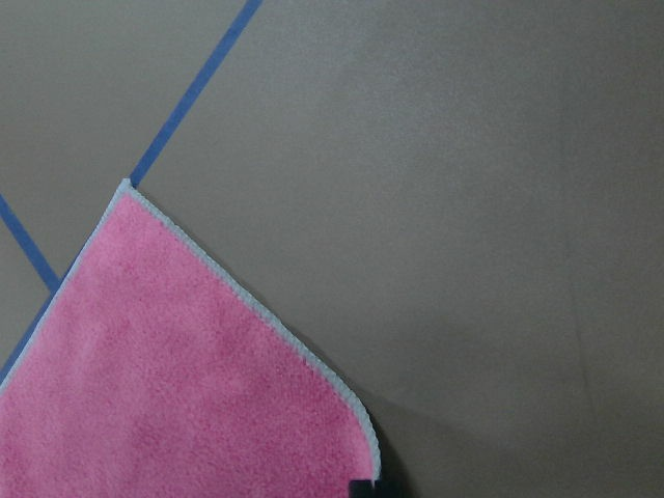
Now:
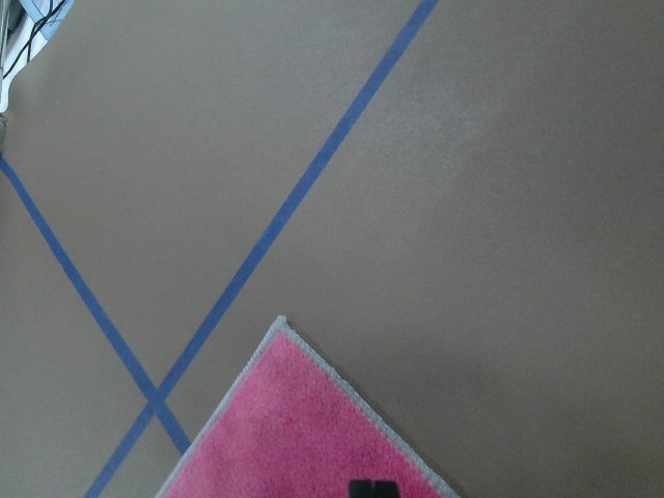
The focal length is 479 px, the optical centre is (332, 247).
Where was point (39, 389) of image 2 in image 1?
out of view
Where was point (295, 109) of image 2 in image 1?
out of view
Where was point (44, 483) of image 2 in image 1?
out of view
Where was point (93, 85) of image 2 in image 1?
out of view
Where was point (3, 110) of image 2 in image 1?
out of view
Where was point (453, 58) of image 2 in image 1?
out of view
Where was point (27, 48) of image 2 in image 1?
out of view
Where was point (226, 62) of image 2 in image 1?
out of view
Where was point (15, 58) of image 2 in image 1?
out of view
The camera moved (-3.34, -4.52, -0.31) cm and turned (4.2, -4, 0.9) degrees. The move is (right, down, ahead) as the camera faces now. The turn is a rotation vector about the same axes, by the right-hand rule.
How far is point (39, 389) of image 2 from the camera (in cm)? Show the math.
Same point in image 1: out of view, so can't triangulate
Depth ≈ 36.5 cm
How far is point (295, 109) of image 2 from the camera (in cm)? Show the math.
Same point in image 1: out of view, so can't triangulate
Depth ≈ 30.6 cm
